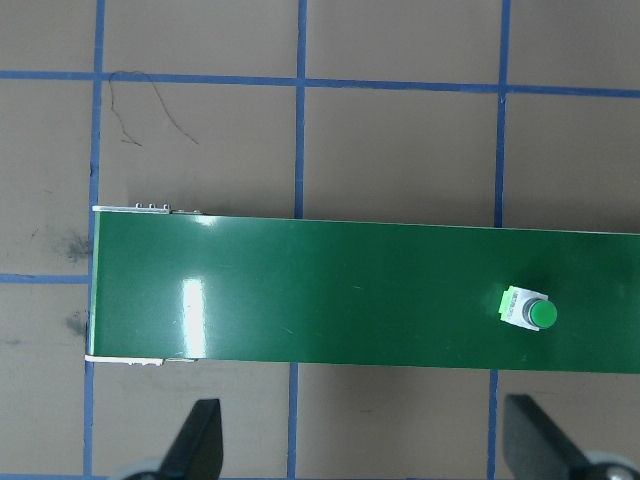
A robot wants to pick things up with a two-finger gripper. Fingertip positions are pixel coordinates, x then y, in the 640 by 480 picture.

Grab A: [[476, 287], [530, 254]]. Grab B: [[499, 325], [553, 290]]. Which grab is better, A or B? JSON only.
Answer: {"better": "B", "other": "misses"}

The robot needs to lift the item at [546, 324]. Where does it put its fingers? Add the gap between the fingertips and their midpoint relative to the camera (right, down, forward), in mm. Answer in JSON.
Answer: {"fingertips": [[517, 336], [534, 281]], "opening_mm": 58, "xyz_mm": [201, 71, 462]}

